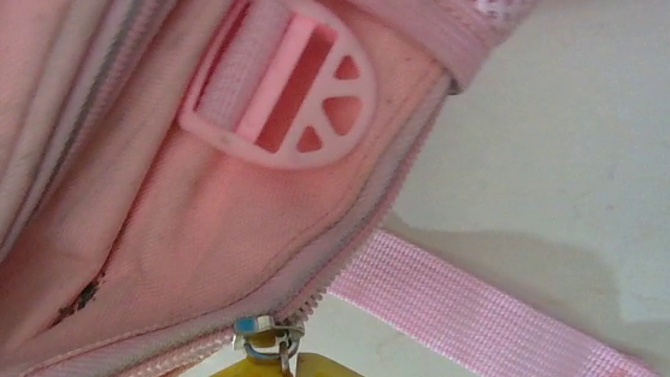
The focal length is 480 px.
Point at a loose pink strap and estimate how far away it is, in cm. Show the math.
Position in the image: (480, 331)
Edge pixels: (473, 373), (513, 297)
Size in pixels = √((513 − 473)² + (373 − 297)²) = 86 px
Actual size ≈ 2.7 cm
Distance from the camera = focal length × actual size / size in pixels = 480 × 2.7 / 86 = 15.1 cm
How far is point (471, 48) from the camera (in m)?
0.082
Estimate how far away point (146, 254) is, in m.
0.096
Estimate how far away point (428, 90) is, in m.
0.085
